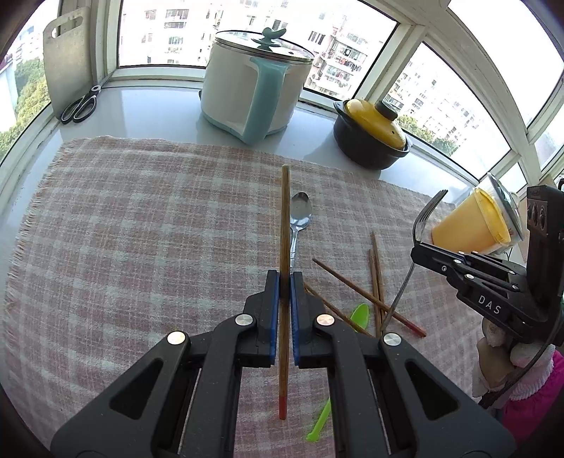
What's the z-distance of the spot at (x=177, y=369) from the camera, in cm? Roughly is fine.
Approximately 5 centimeters.

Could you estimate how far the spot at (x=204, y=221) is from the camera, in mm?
234 millimeters.

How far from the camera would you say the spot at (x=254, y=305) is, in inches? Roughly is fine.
Looks like 3 inches.

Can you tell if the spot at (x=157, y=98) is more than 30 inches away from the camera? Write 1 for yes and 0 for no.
0

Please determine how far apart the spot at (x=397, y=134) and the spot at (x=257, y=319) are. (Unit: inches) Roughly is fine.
My estimate is 16 inches.

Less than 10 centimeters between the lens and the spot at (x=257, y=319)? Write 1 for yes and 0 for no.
1

